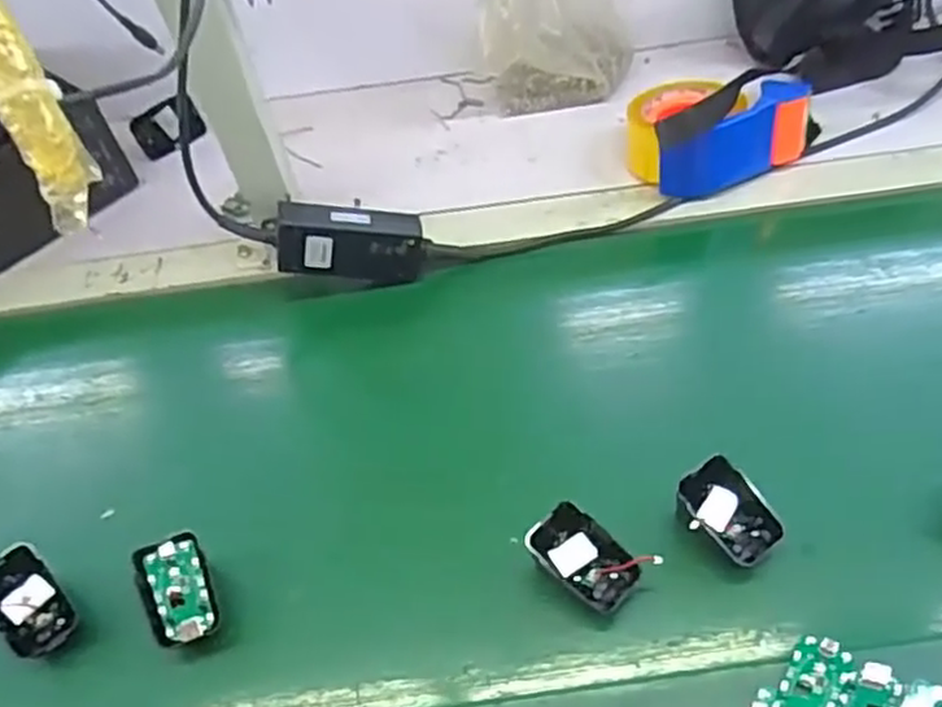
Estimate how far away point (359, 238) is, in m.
0.63
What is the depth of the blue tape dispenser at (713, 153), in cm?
70.9
